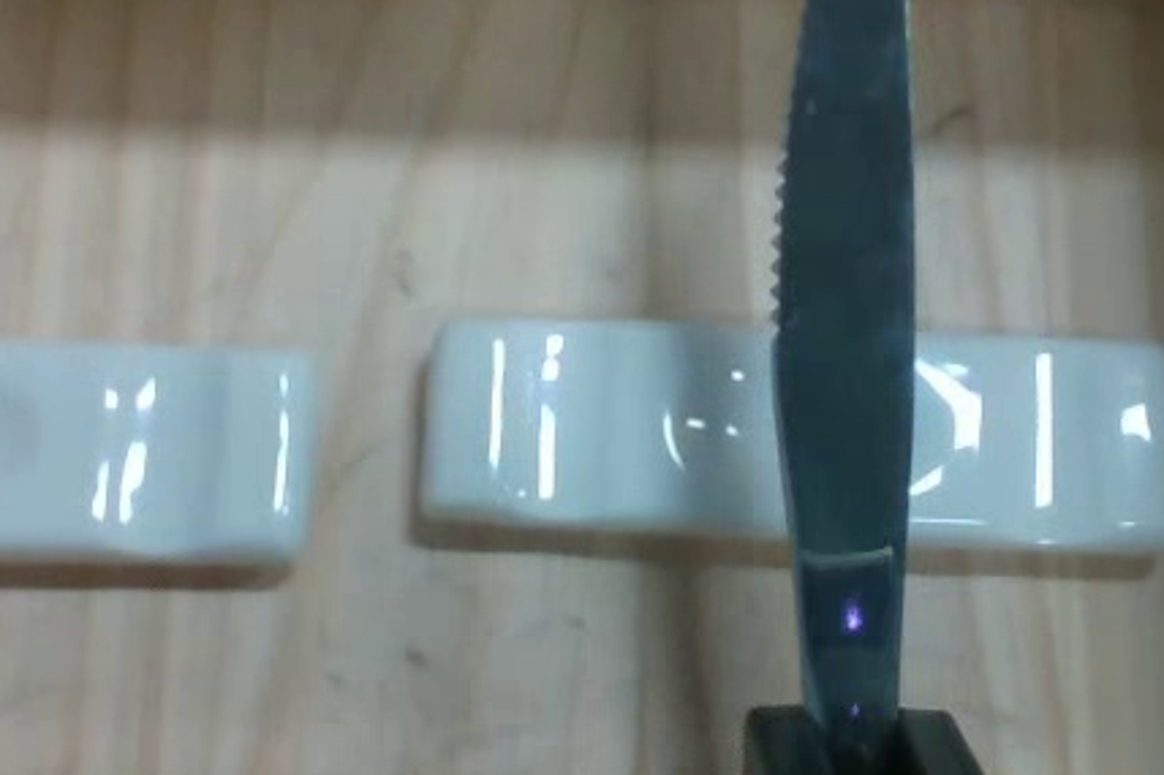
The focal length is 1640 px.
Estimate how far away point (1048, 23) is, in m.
0.270
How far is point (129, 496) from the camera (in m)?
0.236
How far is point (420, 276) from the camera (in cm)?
25.6
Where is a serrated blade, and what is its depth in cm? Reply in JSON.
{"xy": [841, 354], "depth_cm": 17.8}
